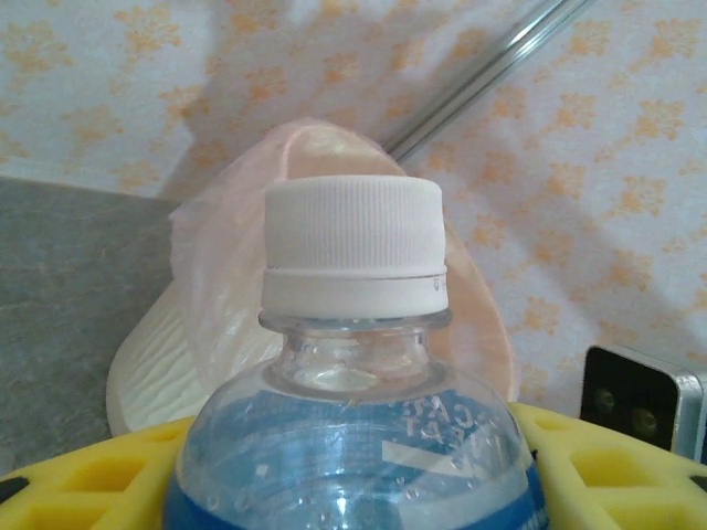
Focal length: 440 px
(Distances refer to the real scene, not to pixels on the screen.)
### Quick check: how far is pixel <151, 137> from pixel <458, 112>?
About 17.3 inches apart.

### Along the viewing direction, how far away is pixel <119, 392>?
Roughly 15.1 inches from the viewpoint.

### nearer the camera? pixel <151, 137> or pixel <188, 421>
Pixel <188, 421> is nearer.

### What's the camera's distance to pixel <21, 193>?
Estimated at 18.0 inches.

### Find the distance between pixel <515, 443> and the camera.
2.7 inches or so.

